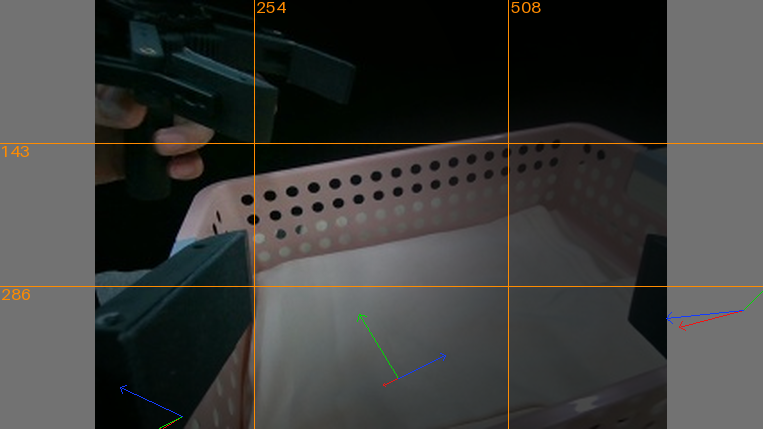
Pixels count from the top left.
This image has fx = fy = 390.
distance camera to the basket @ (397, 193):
31.2 centimetres
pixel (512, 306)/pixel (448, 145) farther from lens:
pixel (448, 145)
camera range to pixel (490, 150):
29.9 centimetres
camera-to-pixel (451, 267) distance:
28.9 centimetres
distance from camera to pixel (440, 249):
30.7 centimetres
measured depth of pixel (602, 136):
28.3 centimetres
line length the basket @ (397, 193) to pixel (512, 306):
12.3 centimetres
